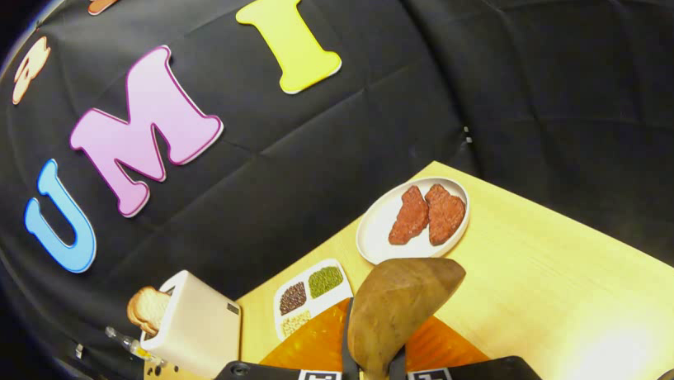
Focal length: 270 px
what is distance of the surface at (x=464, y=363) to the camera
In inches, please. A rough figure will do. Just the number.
3
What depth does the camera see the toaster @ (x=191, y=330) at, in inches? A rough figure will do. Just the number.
13
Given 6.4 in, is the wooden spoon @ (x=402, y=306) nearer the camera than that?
yep
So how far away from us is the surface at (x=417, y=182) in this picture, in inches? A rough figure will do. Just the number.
18
